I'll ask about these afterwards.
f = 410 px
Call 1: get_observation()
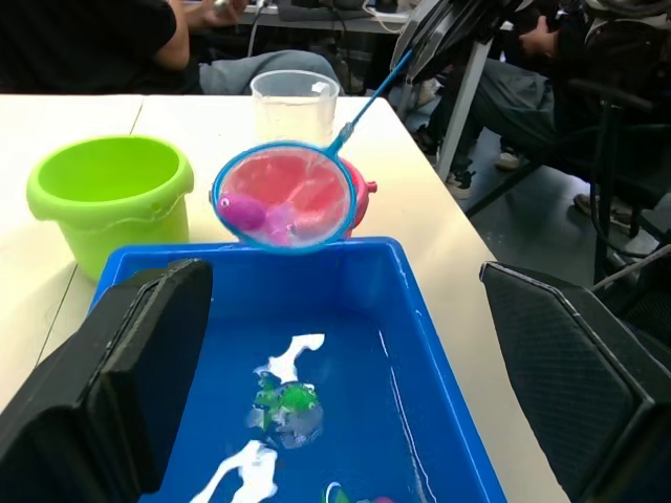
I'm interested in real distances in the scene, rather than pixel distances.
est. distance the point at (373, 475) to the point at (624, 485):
19.1 centimetres
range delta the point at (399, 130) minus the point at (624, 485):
56.8 centimetres
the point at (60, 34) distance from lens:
84.9 centimetres
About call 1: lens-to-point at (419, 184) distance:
50.9 centimetres
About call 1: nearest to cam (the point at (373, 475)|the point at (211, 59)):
the point at (373, 475)
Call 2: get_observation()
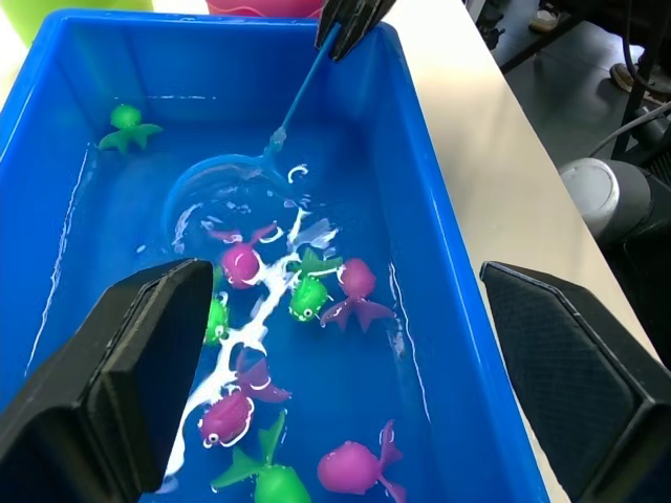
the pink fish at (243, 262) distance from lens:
19.8 centimetres
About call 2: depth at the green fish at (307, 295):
19.2 centimetres
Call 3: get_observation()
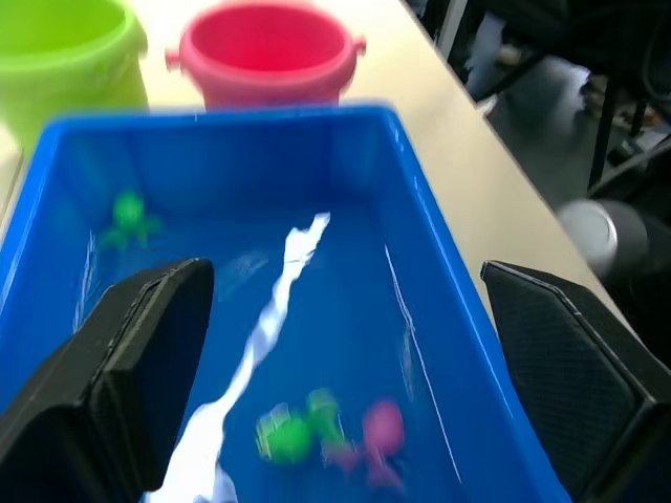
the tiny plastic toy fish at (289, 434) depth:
17.5 centimetres
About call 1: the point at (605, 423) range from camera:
6.0 centimetres
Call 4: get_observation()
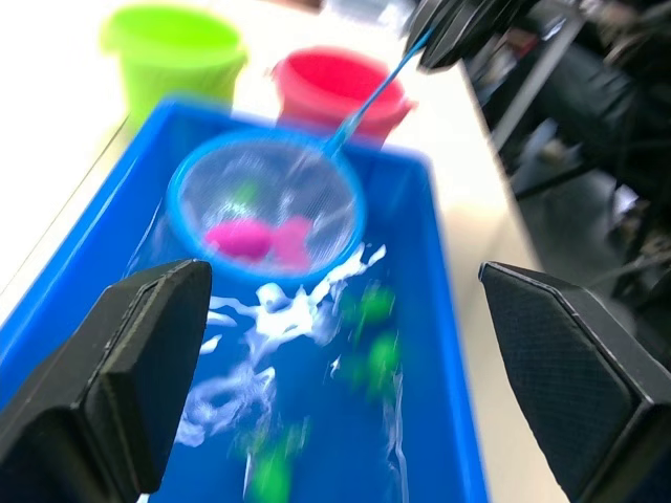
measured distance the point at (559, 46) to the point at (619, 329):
114.1 centimetres
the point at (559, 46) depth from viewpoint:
96.0 centimetres
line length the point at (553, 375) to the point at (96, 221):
20.1 centimetres
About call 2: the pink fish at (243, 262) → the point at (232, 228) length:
3.1 centimetres
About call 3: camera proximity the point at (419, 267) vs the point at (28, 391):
the point at (28, 391)
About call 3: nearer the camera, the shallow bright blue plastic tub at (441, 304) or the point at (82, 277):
the shallow bright blue plastic tub at (441, 304)
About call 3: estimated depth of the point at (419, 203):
20.3 centimetres
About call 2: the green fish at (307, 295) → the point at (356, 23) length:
13.0 centimetres
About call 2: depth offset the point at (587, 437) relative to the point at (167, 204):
-15.5 centimetres
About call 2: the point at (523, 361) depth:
8.4 centimetres
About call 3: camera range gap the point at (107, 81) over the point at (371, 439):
5.5 centimetres
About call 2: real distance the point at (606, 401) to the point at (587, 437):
0.8 centimetres
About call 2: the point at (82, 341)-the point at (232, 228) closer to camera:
the point at (82, 341)
